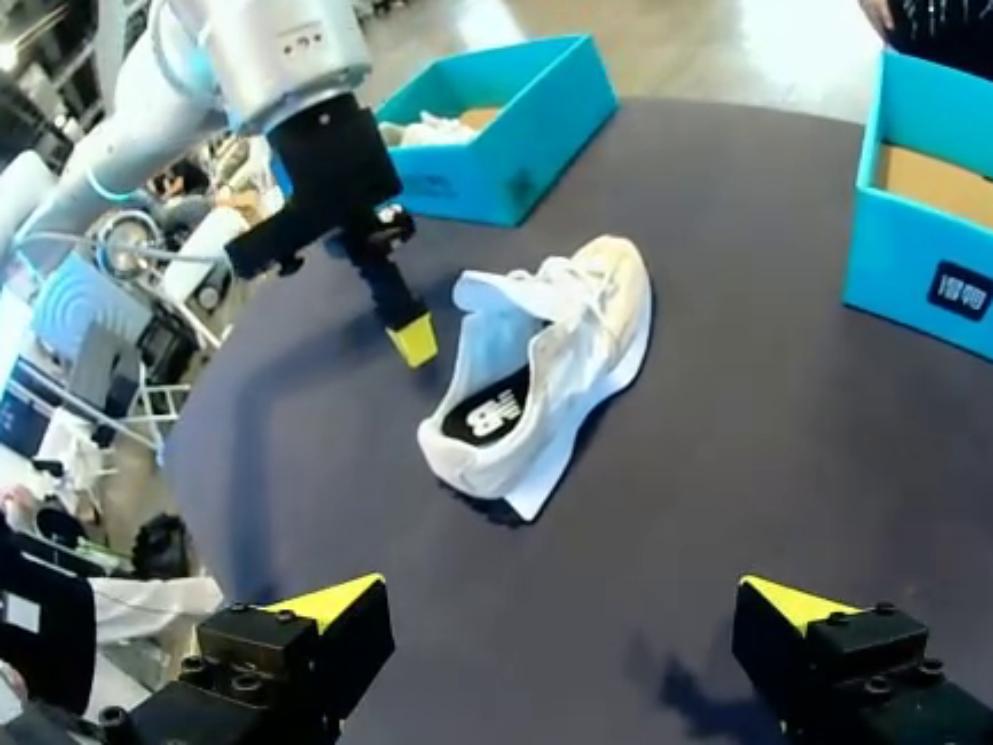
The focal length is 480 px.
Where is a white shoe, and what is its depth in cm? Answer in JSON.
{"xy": [556, 340], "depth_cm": 36.1}
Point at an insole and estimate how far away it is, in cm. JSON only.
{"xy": [489, 413], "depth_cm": 38.5}
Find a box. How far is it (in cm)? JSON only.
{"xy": [936, 271], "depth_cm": 28.7}
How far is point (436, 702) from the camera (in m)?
0.366
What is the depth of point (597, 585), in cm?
37.1
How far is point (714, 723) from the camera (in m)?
0.289
